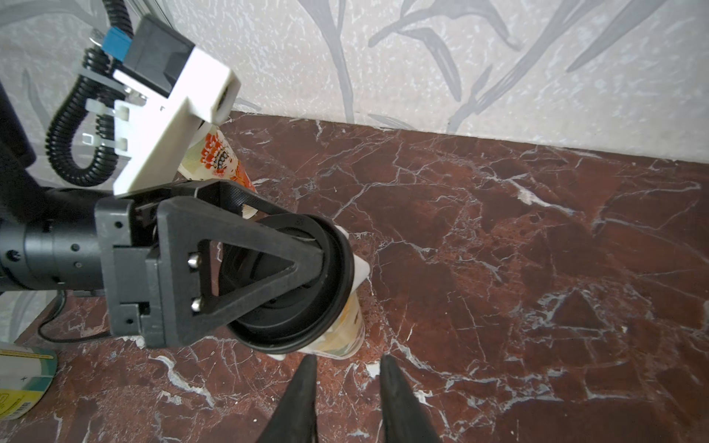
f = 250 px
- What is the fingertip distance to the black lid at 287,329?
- 5.8 centimetres away.
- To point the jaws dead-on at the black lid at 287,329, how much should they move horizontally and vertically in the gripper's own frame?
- Move the gripper 3.4 centimetres left and 2.6 centimetres down.
